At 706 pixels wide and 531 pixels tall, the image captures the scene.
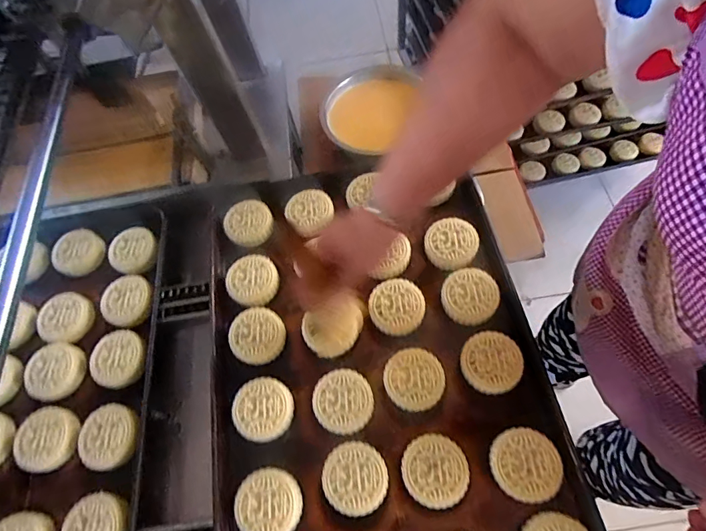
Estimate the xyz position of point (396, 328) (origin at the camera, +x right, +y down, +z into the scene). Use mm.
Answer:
(56, 82, 543)

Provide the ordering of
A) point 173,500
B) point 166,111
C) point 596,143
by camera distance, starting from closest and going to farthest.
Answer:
point 173,500
point 166,111
point 596,143

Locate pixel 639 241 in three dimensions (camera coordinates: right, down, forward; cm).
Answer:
(33.7, -2.8, 49.0)

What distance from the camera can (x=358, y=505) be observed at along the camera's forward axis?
1.491 feet

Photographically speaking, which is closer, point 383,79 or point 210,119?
point 210,119

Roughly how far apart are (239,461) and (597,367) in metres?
0.52

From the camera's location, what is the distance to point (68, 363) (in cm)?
56.7

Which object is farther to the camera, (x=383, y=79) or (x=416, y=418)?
(x=383, y=79)

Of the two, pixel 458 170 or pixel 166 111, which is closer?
pixel 458 170

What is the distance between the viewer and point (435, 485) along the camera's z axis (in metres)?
0.45

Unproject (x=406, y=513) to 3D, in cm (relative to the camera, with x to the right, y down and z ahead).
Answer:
(5.9, 27.2, 45.8)

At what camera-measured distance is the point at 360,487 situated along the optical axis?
0.46 m

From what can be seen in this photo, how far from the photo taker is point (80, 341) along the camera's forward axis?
606 mm

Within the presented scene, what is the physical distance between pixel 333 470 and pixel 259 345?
0.581 ft

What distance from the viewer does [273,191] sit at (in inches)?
25.23

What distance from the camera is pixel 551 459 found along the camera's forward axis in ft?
1.46

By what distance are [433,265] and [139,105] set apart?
1.775ft

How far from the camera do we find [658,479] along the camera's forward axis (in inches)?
24.05

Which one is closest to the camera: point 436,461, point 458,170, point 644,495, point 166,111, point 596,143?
point 458,170

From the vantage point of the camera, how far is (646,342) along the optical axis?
0.53m

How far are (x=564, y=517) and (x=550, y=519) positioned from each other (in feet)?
0.04

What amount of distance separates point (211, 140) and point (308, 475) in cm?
57.5

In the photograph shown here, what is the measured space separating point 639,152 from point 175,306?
133.1 centimetres
